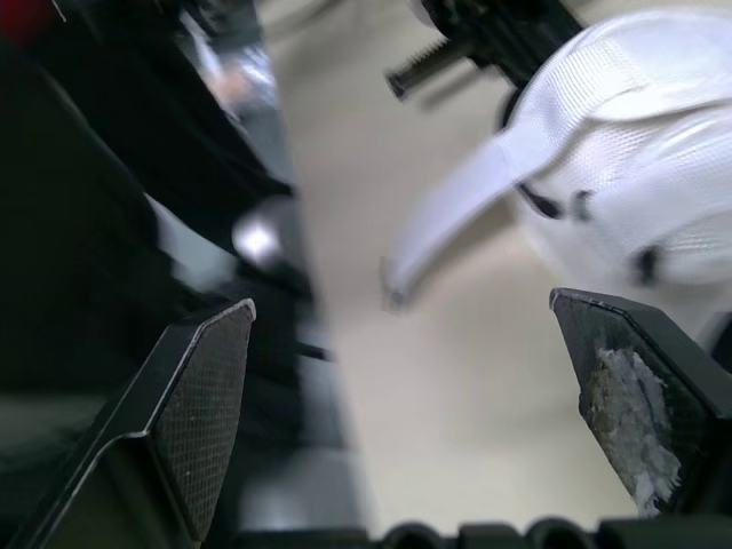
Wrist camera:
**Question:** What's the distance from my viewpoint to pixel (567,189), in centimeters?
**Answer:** 13.2 centimeters.

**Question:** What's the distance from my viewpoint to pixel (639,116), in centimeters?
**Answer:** 11.7 centimeters.

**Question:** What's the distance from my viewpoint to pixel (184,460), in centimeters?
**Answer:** 6.6 centimeters.

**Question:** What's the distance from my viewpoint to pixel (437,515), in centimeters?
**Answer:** 16.4 centimeters.

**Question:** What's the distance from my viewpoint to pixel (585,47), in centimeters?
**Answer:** 13.6 centimeters.

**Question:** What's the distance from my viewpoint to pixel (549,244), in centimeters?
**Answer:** 16.0 centimeters.

